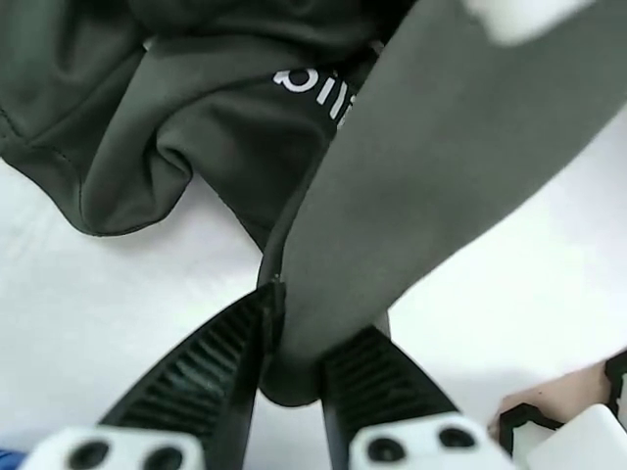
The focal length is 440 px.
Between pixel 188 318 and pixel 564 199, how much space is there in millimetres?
164

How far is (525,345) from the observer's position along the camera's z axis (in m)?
0.197

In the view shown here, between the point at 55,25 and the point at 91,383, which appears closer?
the point at 55,25

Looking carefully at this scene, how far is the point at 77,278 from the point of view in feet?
0.638

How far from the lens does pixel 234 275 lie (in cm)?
19.0

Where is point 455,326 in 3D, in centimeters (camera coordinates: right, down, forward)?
(6.3, 4.0, 19.5)

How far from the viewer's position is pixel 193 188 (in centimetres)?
17.7

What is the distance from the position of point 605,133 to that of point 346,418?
14.6 cm

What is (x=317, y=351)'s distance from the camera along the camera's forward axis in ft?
0.368

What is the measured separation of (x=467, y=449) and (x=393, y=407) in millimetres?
16

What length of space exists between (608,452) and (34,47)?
258 mm

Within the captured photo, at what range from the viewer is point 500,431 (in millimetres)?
217

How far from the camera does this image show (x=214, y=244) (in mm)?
185

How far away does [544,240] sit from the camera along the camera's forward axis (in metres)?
0.178

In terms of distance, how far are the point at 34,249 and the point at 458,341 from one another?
0.620 feet

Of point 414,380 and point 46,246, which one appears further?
point 46,246

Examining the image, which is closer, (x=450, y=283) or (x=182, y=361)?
(x=182, y=361)

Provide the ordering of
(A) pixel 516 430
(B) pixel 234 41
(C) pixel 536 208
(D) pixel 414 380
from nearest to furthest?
(D) pixel 414 380 < (B) pixel 234 41 < (C) pixel 536 208 < (A) pixel 516 430

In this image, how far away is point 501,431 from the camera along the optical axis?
21.6 cm

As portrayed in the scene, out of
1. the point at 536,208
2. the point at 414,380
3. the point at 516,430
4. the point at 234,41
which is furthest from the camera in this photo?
the point at 516,430

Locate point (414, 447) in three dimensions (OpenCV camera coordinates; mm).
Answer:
(17, 35, 74)

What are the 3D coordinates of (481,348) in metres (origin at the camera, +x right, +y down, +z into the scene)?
(0.076, 0.050, 0.199)
